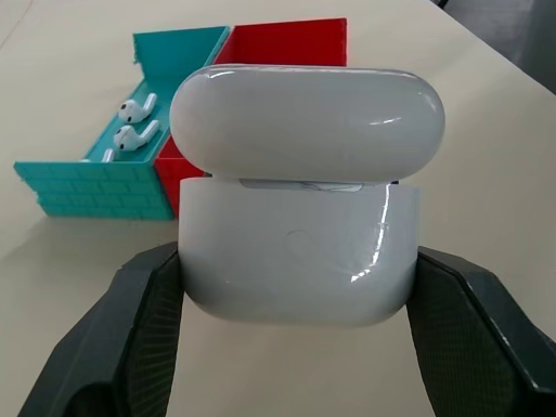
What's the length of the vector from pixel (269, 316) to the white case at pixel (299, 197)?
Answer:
0.025 m
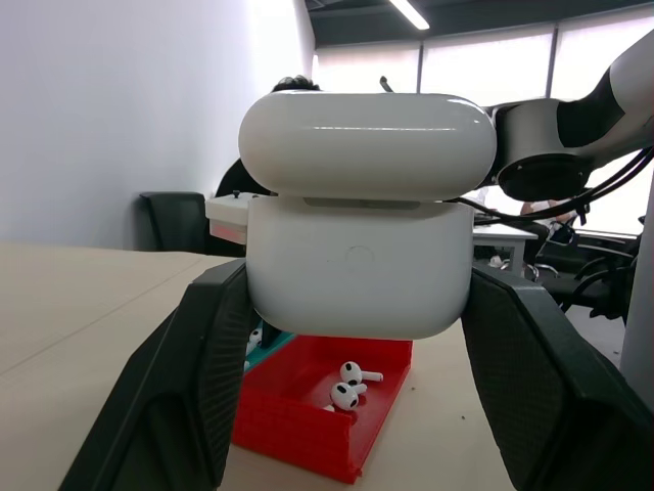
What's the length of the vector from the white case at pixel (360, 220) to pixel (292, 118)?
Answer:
0.025 m
